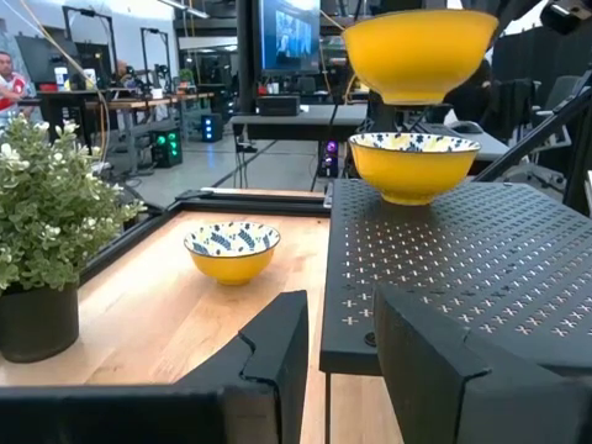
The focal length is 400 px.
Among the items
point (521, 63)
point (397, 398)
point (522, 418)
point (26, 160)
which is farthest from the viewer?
point (521, 63)

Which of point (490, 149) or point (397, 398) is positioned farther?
point (490, 149)

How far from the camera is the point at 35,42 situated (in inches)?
127.71

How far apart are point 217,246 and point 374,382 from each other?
0.29 metres

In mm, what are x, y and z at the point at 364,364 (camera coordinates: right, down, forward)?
(30, 63, 175)

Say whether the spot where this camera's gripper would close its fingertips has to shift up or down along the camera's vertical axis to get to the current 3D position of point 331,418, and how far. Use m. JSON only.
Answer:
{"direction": "down", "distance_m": 0.133}

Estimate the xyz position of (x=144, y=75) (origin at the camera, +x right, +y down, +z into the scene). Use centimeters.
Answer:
(-147.6, -142.6, 390.4)

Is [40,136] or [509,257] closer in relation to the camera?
[509,257]

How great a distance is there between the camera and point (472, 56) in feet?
1.03

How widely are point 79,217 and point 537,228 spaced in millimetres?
372

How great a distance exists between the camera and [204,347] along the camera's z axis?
1.281 ft

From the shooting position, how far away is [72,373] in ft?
1.17

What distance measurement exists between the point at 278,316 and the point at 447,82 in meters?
0.30

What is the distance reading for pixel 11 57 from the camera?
3140mm

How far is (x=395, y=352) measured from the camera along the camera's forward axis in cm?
8.4

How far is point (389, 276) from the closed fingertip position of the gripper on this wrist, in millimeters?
139

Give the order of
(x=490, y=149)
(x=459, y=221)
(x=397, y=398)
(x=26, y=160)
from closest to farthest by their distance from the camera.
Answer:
(x=397, y=398), (x=26, y=160), (x=459, y=221), (x=490, y=149)

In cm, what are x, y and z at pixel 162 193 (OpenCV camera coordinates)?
(-103.3, -22.3, 308.9)

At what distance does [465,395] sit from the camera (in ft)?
0.18

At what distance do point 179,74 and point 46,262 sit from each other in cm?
457.4

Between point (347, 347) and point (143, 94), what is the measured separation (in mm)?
4075

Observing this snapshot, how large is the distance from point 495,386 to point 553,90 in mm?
3803

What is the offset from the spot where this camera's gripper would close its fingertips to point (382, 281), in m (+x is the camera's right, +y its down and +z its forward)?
(0.041, 0.015, 0.127)

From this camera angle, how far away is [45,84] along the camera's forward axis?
3.31 m

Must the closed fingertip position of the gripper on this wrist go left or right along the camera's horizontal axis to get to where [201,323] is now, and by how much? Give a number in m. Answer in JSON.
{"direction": "left", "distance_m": 0.112}

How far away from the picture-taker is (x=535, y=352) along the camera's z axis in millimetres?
175
